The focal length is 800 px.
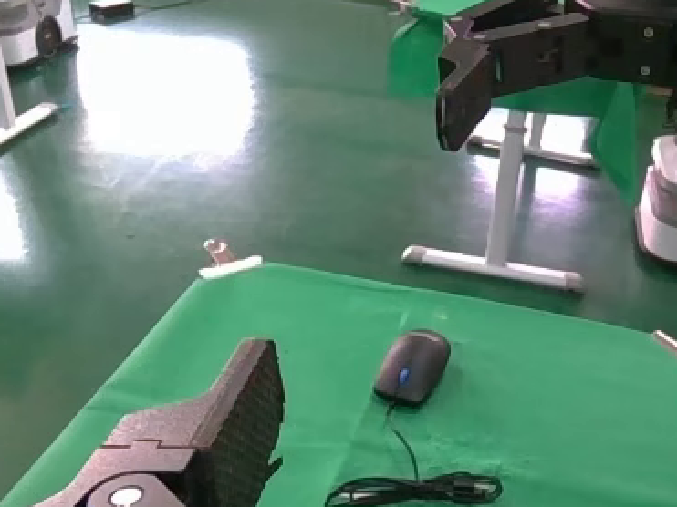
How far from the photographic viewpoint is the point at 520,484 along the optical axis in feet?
2.178

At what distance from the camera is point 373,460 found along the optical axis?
0.699 metres

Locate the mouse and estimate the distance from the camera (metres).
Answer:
(413,365), 0.775 metres

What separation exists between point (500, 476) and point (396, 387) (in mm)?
141

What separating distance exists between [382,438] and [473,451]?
0.278ft

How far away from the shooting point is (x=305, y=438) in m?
0.730

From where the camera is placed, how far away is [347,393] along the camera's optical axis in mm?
783

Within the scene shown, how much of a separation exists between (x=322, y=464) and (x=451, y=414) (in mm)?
134

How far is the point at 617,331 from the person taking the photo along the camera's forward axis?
0.855 m

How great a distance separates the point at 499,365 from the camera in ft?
2.662

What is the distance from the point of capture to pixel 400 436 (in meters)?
0.726

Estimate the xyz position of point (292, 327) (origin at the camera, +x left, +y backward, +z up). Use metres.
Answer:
(0.046, -0.889, -0.082)

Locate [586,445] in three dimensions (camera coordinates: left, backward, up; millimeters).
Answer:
(-229, -698, -178)

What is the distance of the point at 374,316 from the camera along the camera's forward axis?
0.902m
